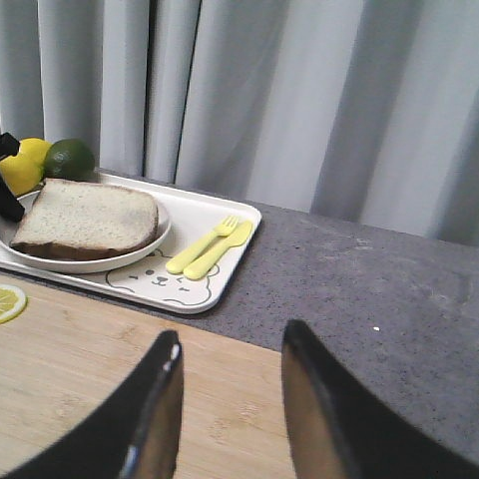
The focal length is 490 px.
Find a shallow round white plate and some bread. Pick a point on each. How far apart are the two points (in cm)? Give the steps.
Shallow round white plate: at (3, 229), depth ≈ 54.2 cm
Bread: at (81, 222), depth ≈ 53.2 cm
Gap across the image ≈ 8.8 cm
Depth gap = 54.2 - 53.2 = 1.0 cm
Distance = sqrt(gap across the image^2 + depth gap^2) = sqrt(8.8^2 + 1.0^2) = 8.9 cm
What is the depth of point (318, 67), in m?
0.661
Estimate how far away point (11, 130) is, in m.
0.844
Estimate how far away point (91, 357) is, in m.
0.395
